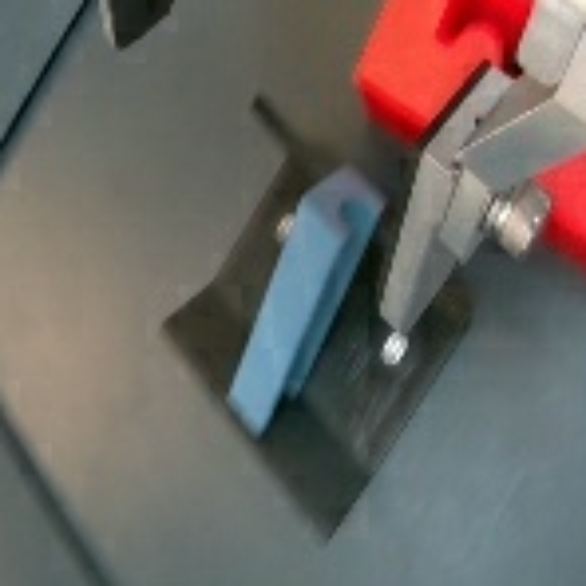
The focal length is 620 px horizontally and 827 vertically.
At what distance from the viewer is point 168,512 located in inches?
14.16

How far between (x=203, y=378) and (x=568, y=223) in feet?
0.588

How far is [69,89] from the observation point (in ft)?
1.305

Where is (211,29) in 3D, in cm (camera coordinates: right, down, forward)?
(-5.0, -12.3, 37.4)

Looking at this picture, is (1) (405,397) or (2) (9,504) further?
(2) (9,504)

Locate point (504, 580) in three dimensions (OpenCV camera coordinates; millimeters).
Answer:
(101, 104, 314)

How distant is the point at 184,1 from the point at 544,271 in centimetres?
24.0

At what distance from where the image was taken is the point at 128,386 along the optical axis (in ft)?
1.219

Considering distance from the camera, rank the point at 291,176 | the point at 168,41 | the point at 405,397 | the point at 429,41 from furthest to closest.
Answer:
the point at 168,41 > the point at 291,176 > the point at 405,397 > the point at 429,41

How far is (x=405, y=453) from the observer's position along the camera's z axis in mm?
330

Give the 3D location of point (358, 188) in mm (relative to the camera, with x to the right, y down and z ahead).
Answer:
(28, -35, 275)

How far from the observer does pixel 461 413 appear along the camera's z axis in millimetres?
324

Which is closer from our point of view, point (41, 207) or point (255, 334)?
point (255, 334)

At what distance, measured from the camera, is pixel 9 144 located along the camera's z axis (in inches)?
16.04

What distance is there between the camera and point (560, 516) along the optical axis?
12.22 inches

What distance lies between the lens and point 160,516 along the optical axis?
1.183 feet

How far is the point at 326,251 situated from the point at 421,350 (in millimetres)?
94

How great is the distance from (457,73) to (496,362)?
110mm

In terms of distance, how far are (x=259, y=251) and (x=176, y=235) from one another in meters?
0.056

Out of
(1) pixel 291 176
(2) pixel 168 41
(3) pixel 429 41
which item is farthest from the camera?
(2) pixel 168 41

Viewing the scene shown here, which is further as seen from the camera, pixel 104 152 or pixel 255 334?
pixel 104 152

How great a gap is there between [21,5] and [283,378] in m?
0.258

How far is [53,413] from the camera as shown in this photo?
38.3 cm
